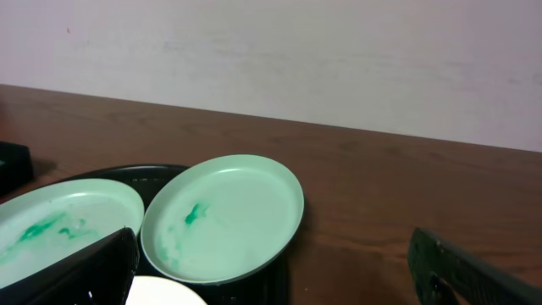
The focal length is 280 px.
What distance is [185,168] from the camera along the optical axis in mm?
396

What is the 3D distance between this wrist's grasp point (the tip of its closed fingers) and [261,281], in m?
0.190

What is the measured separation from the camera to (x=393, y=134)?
566 millimetres

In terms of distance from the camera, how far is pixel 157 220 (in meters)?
0.316

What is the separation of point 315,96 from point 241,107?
170 mm

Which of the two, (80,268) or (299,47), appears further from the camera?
(299,47)

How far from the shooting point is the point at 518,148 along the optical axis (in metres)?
0.513

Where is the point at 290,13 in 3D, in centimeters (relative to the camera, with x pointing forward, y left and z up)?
(51.0, -4.0, 25.6)

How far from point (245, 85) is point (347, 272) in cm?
43.6

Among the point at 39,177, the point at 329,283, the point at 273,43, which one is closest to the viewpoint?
the point at 329,283

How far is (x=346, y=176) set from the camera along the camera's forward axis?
1.423 ft

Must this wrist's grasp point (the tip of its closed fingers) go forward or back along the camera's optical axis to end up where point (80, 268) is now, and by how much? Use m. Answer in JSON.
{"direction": "back", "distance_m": 0.026}

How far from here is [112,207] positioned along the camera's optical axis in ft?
1.147

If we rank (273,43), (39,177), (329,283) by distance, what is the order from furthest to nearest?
(273,43), (39,177), (329,283)

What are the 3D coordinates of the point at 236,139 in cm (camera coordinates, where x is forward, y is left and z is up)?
(53.7, 6.2, 2.3)

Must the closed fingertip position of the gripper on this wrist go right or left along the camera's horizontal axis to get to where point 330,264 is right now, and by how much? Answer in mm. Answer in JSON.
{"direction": "right", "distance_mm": 66}

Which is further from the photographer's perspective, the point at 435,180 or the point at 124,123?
the point at 124,123

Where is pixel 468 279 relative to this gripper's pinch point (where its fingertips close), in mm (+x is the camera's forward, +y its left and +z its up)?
(-28, -50, 3)

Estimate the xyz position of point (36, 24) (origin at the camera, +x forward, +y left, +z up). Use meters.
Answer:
(0.670, 0.570, 0.313)

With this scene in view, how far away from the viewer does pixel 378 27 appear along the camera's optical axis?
1.587 ft

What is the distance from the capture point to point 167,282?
237 mm

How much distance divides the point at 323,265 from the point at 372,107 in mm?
366

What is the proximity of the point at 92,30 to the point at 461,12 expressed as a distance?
0.753 metres

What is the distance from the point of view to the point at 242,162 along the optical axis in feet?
1.221

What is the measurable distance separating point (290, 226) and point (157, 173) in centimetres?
22.0

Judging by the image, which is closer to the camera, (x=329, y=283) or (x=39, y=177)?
(x=329, y=283)

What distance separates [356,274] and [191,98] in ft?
1.729
